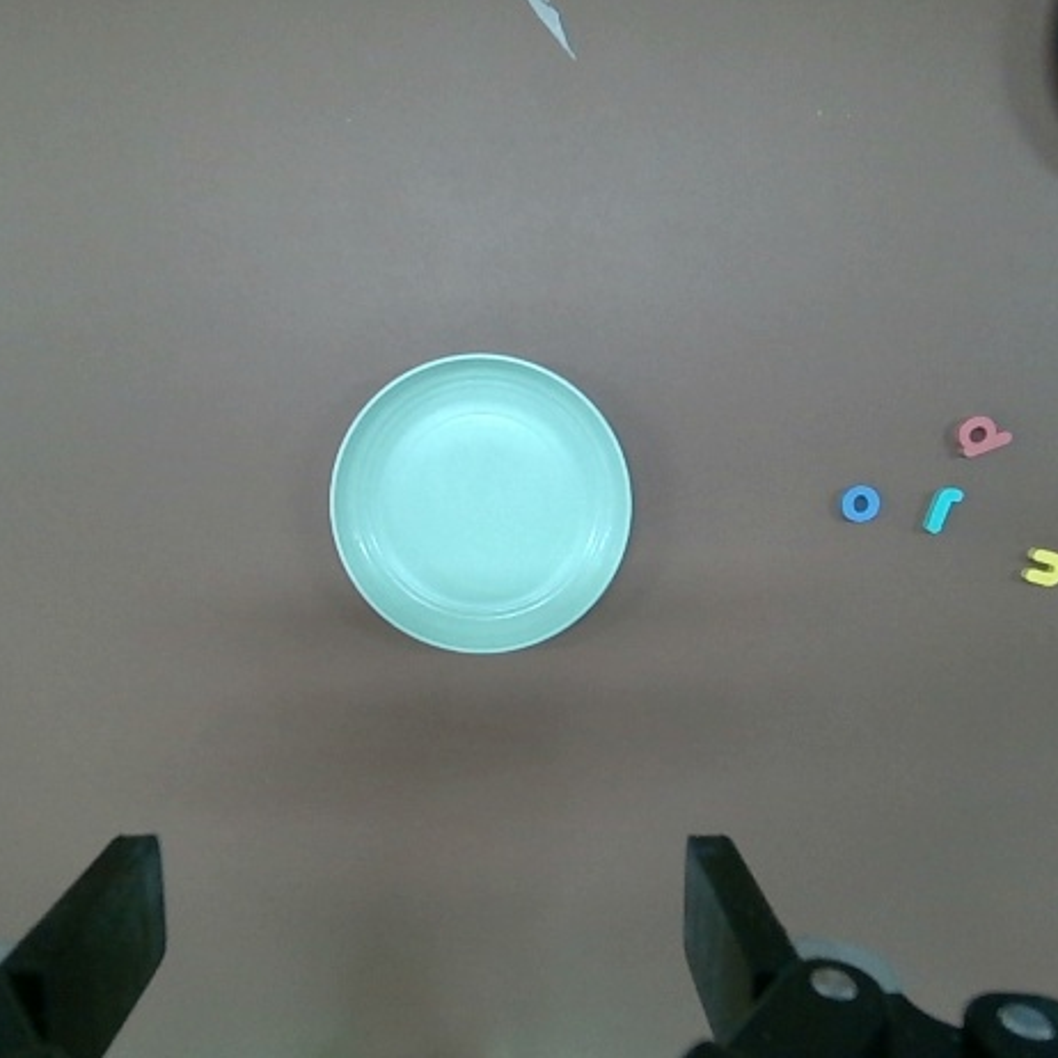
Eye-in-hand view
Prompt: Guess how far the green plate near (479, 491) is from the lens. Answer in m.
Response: approximately 0.600 metres

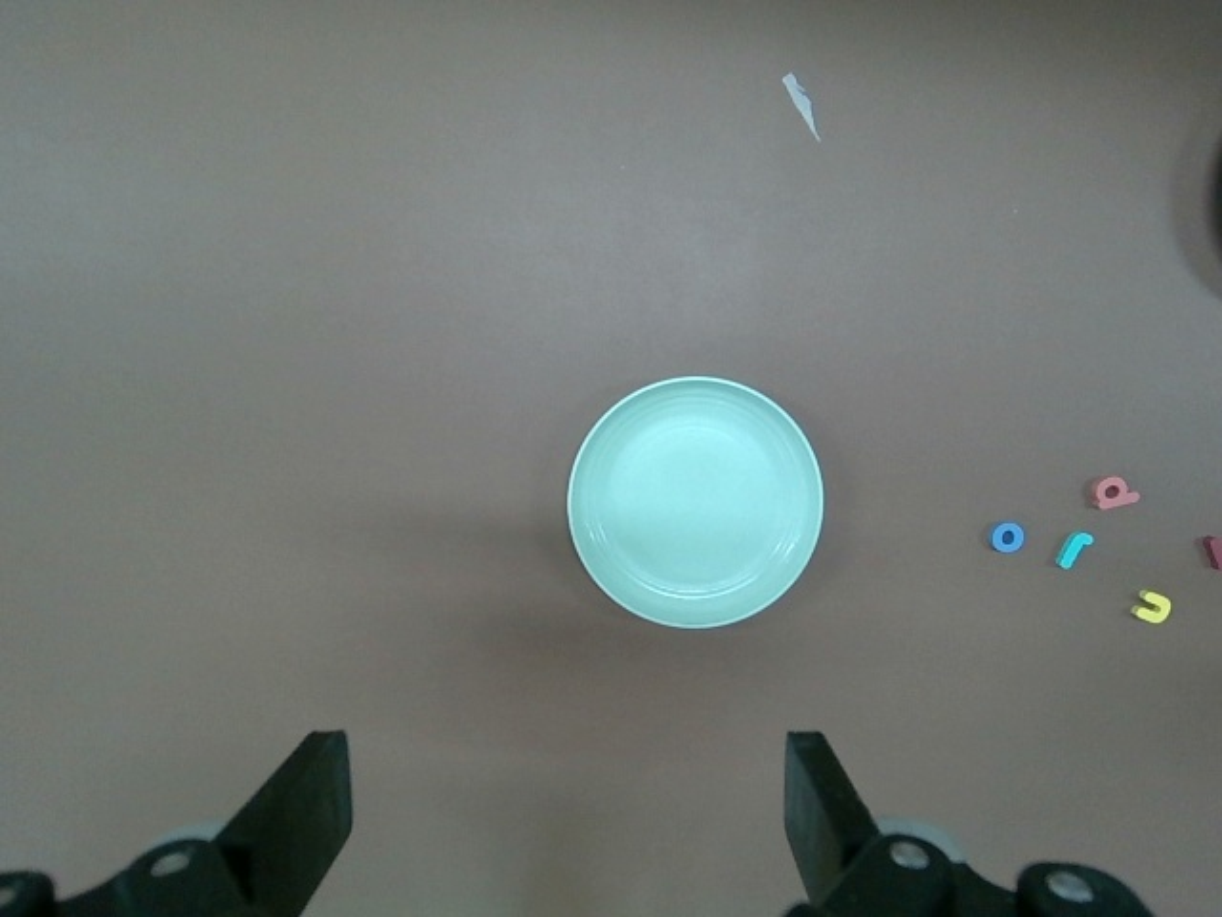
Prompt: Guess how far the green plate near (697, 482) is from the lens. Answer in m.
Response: approximately 0.591 metres

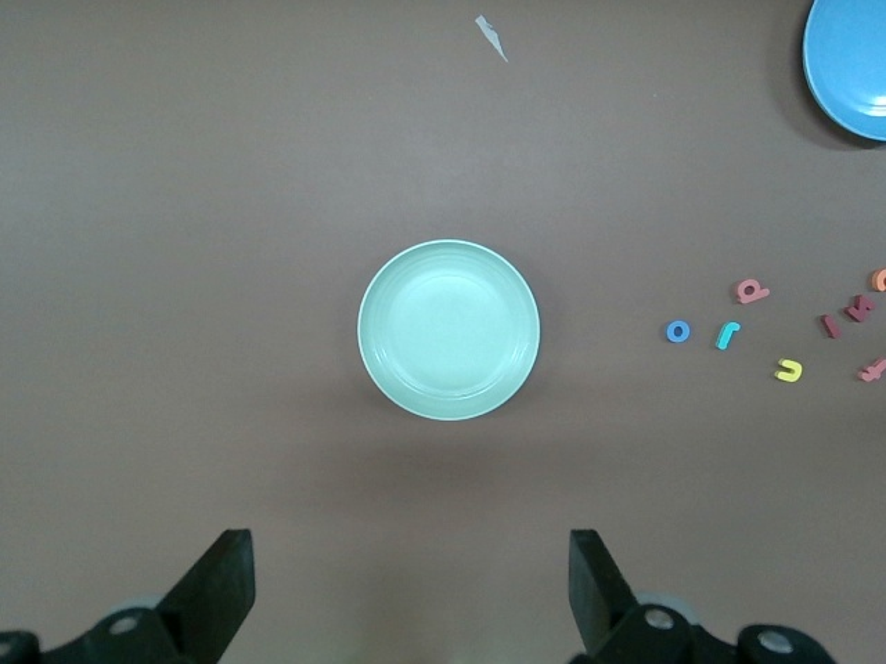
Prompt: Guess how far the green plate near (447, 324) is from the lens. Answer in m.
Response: approximately 0.600 metres

